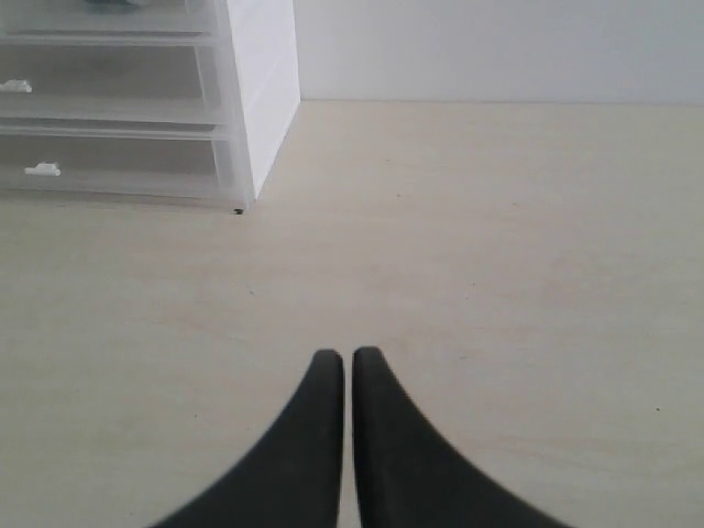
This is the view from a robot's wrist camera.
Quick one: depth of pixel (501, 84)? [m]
The depth is 0.638 m.

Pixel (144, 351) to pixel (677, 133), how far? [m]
About 0.561 m.

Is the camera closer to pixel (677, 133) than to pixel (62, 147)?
No.

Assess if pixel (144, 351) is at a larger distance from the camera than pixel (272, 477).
Yes.

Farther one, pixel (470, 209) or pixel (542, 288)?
Pixel (470, 209) sits farther back.

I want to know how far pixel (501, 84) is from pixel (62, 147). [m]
Looks like 0.467 m.

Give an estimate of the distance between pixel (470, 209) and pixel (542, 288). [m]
That's roughly 0.109 m.

